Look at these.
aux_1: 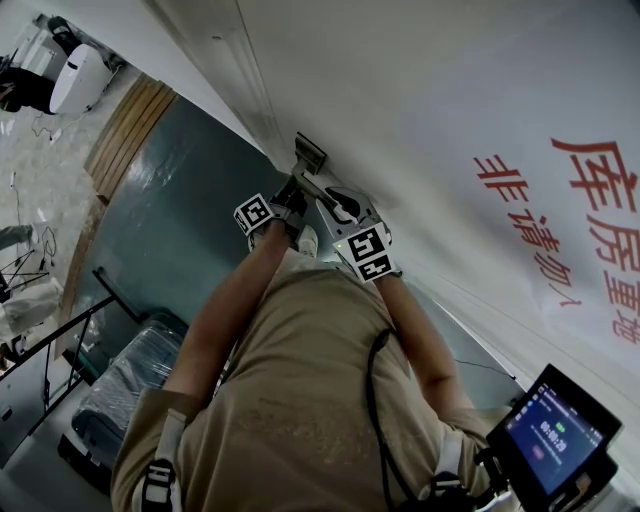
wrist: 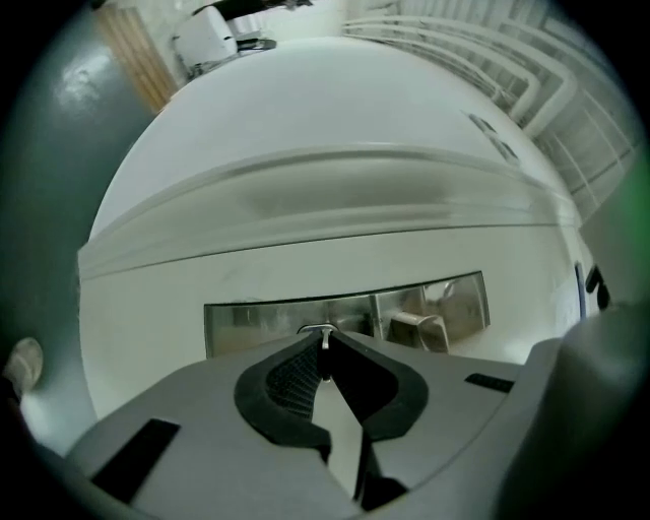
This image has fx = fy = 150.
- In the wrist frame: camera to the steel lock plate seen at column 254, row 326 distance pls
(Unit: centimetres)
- about 13.1 centimetres
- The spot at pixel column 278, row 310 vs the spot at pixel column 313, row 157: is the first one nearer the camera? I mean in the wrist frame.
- yep
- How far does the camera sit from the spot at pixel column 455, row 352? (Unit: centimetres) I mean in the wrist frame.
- about 12.1 centimetres
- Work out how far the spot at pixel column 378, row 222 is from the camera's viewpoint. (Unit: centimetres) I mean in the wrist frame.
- about 15.7 centimetres
